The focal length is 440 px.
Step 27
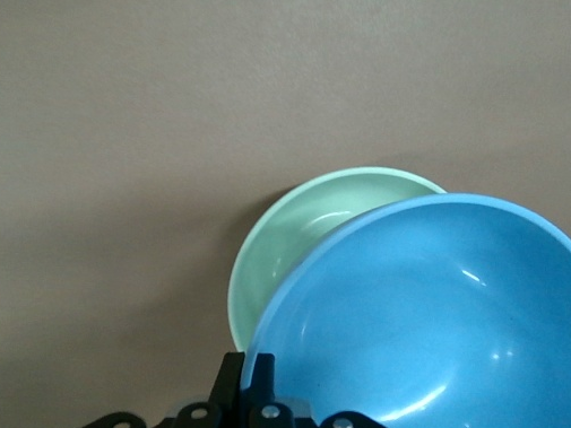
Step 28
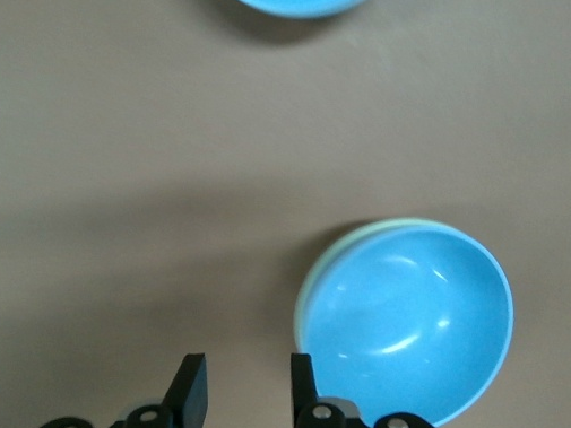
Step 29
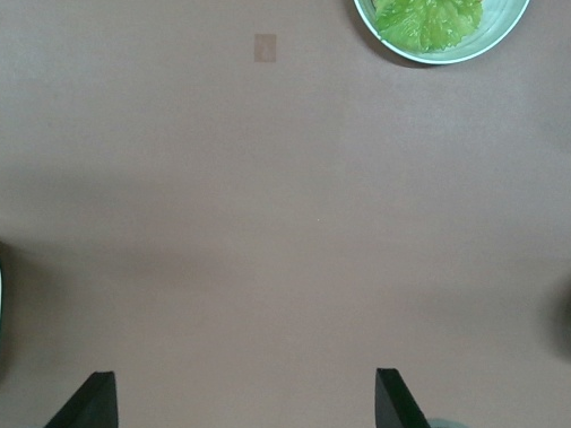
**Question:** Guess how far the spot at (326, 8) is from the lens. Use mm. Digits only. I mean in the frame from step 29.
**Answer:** 471

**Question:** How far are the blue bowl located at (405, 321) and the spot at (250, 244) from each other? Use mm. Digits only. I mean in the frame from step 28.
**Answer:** 125

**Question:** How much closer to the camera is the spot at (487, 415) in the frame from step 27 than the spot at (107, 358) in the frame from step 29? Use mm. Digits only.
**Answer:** 365

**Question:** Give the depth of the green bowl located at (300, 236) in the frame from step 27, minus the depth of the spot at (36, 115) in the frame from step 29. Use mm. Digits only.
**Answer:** -235

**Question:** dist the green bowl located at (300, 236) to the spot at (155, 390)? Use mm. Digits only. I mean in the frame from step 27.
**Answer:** 140

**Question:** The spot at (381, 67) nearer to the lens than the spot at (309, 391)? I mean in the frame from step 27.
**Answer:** no

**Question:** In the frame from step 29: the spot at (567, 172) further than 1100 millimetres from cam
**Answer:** no

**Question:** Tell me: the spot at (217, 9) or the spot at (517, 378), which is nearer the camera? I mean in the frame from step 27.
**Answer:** spot at (517, 378)

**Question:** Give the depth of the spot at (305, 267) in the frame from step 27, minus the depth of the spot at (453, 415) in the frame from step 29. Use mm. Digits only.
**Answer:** -443

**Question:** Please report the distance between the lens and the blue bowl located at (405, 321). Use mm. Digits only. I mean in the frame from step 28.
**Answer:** 318

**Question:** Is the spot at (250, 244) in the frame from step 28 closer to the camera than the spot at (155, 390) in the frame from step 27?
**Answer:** no

